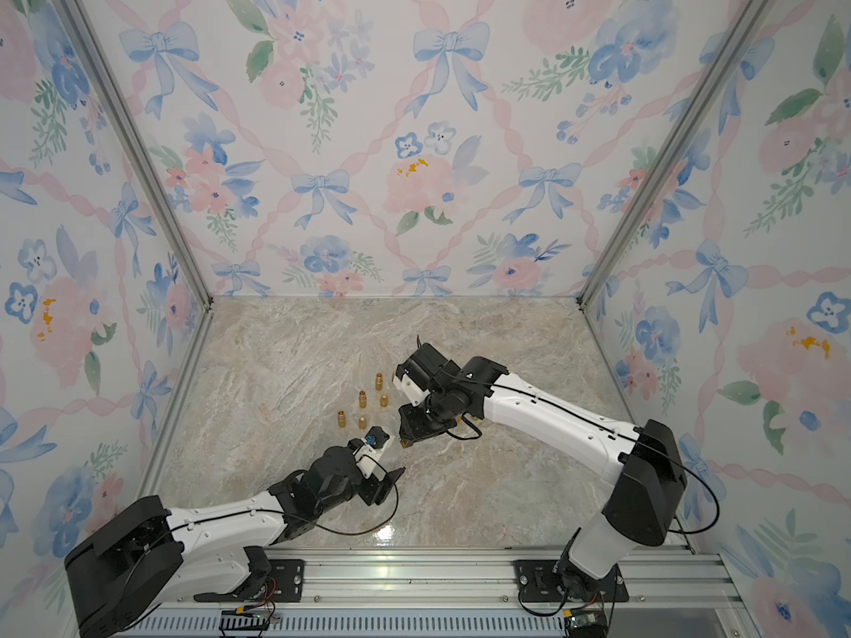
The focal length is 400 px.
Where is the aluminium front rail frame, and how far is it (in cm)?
(505, 594), 74.1 cm
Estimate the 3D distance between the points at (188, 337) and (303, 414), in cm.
47.1
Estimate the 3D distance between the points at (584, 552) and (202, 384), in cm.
91.2
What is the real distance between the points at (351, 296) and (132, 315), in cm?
60.0
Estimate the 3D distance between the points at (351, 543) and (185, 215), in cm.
89.2
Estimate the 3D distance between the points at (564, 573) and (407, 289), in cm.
82.8
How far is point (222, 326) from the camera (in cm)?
117.1
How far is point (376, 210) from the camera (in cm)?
104.0
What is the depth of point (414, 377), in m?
0.661
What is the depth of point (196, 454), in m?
0.918
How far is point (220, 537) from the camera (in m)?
0.502
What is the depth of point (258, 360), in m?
1.087
